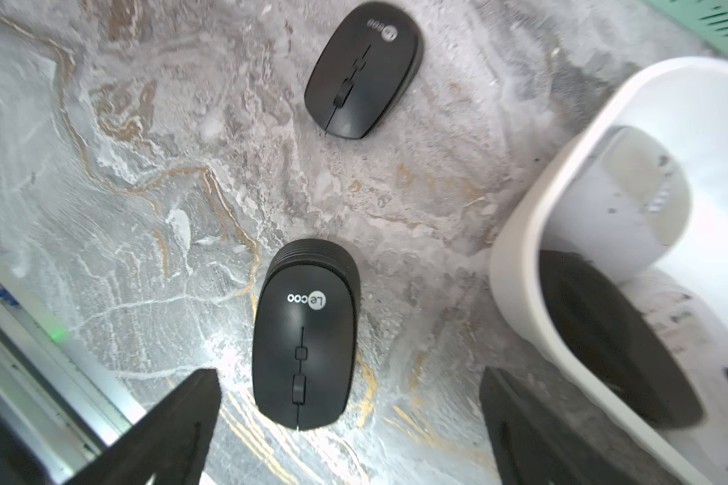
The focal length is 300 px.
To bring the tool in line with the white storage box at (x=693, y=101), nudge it right.
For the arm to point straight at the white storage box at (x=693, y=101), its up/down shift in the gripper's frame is 6.4 cm up.
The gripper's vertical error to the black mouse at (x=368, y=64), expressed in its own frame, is 8.1 cm up.
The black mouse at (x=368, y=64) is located 17.5 cm from the end effector's fingertips.
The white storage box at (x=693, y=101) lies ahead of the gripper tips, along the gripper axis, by 11.6 cm.
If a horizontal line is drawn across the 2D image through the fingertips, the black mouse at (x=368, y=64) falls above it.
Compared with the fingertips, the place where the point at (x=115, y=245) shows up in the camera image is higher.
